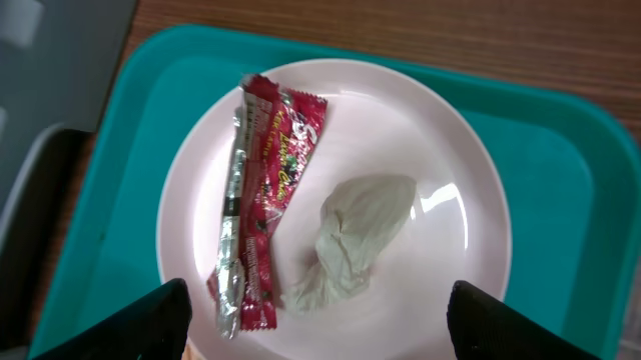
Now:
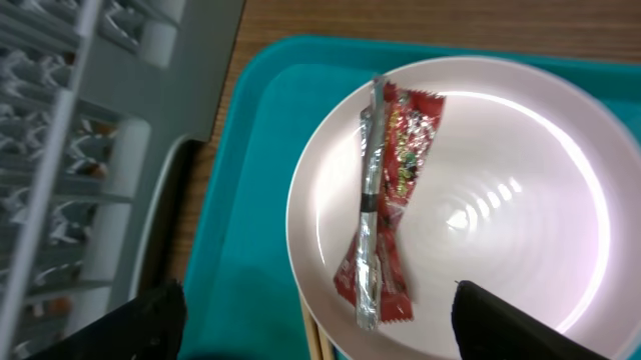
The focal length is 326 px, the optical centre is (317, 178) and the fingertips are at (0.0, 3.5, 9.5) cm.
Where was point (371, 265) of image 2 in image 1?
[233, 271]
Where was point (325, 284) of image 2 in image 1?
[195, 287]
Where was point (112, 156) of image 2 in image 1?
out of view
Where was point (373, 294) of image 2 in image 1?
[233, 301]
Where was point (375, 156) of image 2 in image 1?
[239, 158]
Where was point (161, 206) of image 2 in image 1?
[26, 202]
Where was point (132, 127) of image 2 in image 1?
out of view
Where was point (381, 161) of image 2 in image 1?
[249, 164]
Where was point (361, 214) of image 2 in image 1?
[223, 218]
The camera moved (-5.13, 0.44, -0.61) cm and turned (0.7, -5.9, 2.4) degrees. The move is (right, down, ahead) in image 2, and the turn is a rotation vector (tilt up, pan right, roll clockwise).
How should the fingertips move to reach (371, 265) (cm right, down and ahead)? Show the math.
Match in image 1: (233, 271)
Lens distortion: small
Without the rotation = (233, 271) rotated by (-0.7, 5.9, -2.4) degrees = (272, 276)
Parallax in x = 272 - 371 = -99 px
Pixels from centre = 272 - 317 = -45 px
Depth = (focal length * move right - pixels from centre * move ahead) / parallax = (326 * (-5.13) - (-45) * (-0.61)) / (-99) = (-1672.38 - 27.45) / (-99) = -1699.83 / (-99) = 17.2 cm
Right of the camera = (x - centre x) * depth / focal length = (371 - 317) * 17.2 / 326 = 2.8 cm
Down from the camera = (y - centre y) * depth / focal length = (265 - 178) * 17.2 / 326 = 4.6 cm
Offset = (right, down, depth) - fingertips = (2.8, 4.6, 17.2) - (0.0, 3.5, 9.5) = (2.8, 1.1, 7.7) cm
Would the fingertips close on that exact spot? no
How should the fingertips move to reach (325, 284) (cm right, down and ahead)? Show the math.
Match in image 1: (195, 287)
Lens distortion: small
Without the rotation = (195, 287) rotated by (-0.7, 5.9, -2.4) degrees = (236, 292)
Parallax in x = 236 - 325 = -89 px
Pixels from centre = 236 - 317 = -81 px
Depth = (focal length * move right - pixels from centre * move ahead) / parallax = (326 * (-5.13) - (-81) * (-0.61)) / (-89) = (-1672.38 - 49.41) / (-89) = -1721.79 / (-89) = 19.3 cm
Right of the camera = (x - centre x) * depth / focal length = (325 - 317) * 19.3 / 326 = 0.5 cm
Down from the camera = (y - centre y) * depth / focal length = (284 - 178) * 19.3 / 326 = 6.3 cm
Offset = (right, down, depth) - fingertips = (0.5, 6.3, 19.3) - (0.0, 3.5, 9.5) = (0.5, 2.8, 9.8) cm
Would the fingertips close on that exact spot? no
